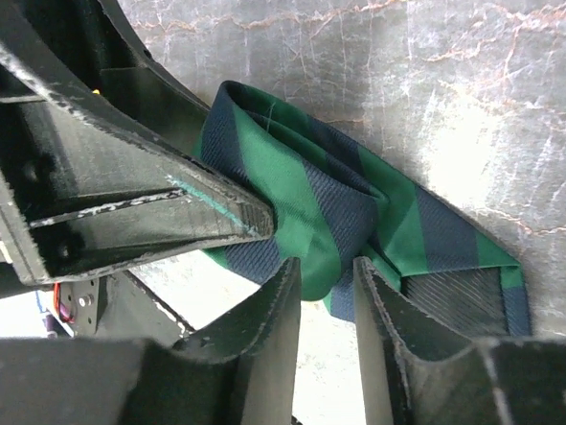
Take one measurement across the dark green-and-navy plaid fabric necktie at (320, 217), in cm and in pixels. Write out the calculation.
Real size ≈ 14.7 cm
Edge pixels: (194, 154), (529, 322)
Apparent size = sqrt((529 - 194)^2 + (322 - 154)^2) = 375 px
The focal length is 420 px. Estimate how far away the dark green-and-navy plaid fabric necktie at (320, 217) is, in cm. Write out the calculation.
Distance from the camera = focal length * real size / apparent size = 420 * 14.7 / 375 = 16.5 cm
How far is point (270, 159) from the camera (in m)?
0.154
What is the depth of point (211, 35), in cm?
23.9
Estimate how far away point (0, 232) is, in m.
0.131
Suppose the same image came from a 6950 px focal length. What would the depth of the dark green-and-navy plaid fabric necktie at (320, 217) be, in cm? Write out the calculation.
Distance from the camera = focal length * real size / apparent size = 6950 * 14.7 / 375 = 272.4 cm
